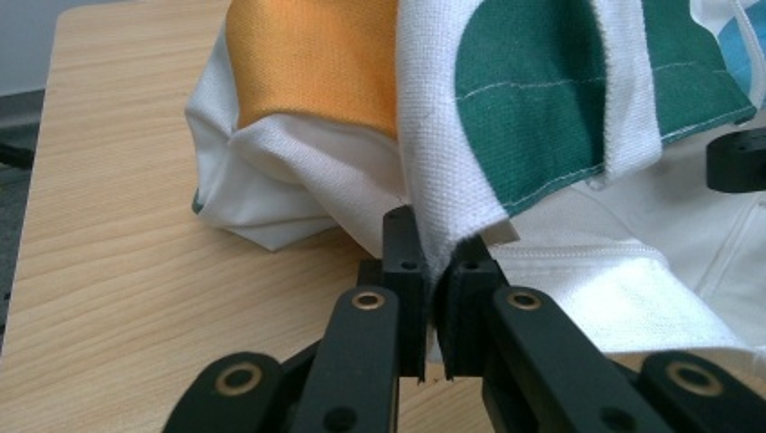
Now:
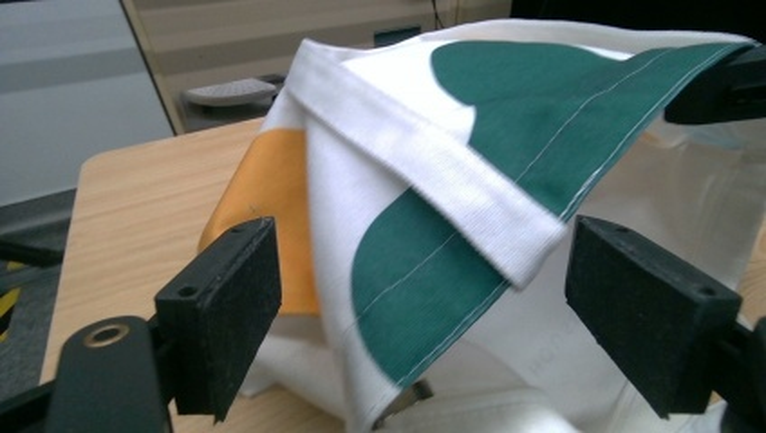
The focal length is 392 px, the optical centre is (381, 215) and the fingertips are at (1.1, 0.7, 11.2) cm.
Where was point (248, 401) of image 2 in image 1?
[272, 255]
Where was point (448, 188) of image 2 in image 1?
out of view
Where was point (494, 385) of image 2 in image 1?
[603, 241]
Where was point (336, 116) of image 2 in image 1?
out of view
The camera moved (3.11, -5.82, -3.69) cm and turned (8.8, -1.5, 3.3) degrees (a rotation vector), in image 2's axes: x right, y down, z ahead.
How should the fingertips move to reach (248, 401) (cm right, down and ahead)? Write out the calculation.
Match in image 1: (272, 255)
Lens distortion: small
Corrected for the turn = (272, 255) rotated by (-8.8, 1.5, -3.3) degrees = (284, 323)
Disparity in y = 323 - 401 = -78 px
Pixels from centre = 323 - 215 = 108 px
Depth = (focal length · move down - pixels from centre · move ahead) / disparity = (392 · (-5.82) - 108 · (-3.69)) / (-78) = (-2281.44 - (-398.52)) / (-78) = -1882.92 / (-78) = 24.1 cm
Right of the camera = (x - centre x) · depth / focal length = (248 - 381) · 24.1 / 392 = -8.2 cm
Down from the camera = (y - centre y) · depth / focal length = (401 - 215) · 24.1 / 392 = 11.4 cm
Offset = (right, down, depth) - fingertips = (-8.2, 11.4, 24.1) - (1.1, 0.7, 11.2) = (-9.3, 10.7, 12.9) cm
Between the fingers? no
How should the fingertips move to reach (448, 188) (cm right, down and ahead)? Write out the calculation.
Match in image 1: out of view, so can't triangulate
Estimated depth ≈ 12.8 cm
Right of the camera = (x - centre x) · depth / focal length = (448 - 381) · 12.8 / 392 = 2.2 cm
Down from the camera = (y - centre y) · depth / focal length = (188 - 215) · 12.8 / 392 = -0.9 cm
Offset = (right, down, depth) - fingertips = (2.2, -0.9, 12.8) - (1.1, 0.7, 11.2) = (1.1, -1.6, 1.6) cm
Between the fingers? no
